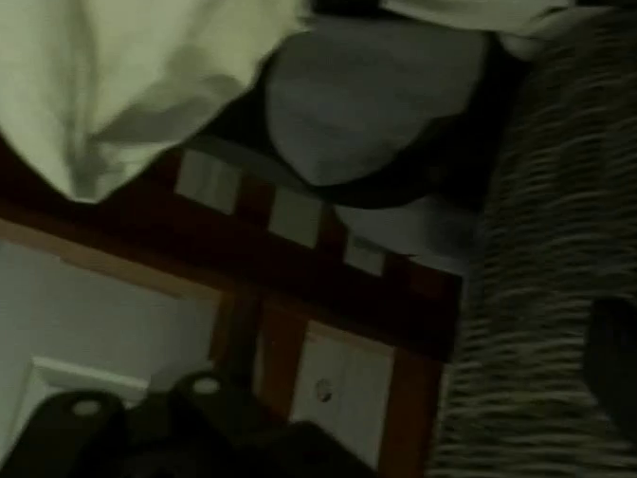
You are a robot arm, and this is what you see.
Out of the spot at pixel (391, 16) and the spot at pixel (438, 256), the one further from the camera is the spot at pixel (438, 256).
In camera coordinates, the spot at pixel (168, 257) has a depth of 51 cm.
From the look of it, the spot at pixel (31, 215) is 45 cm from the camera.
The camera is separated from the spot at pixel (45, 330) by 120 cm.
Comparing how far the spot at pixel (63, 465) and the spot at pixel (350, 244) are from the camera, the farther is the spot at pixel (350, 244).
As the crow flies, the spot at pixel (63, 465) to the spot at pixel (391, 16) is 30 cm.
The spot at pixel (350, 244) and the spot at pixel (168, 257) are 18 cm apart.
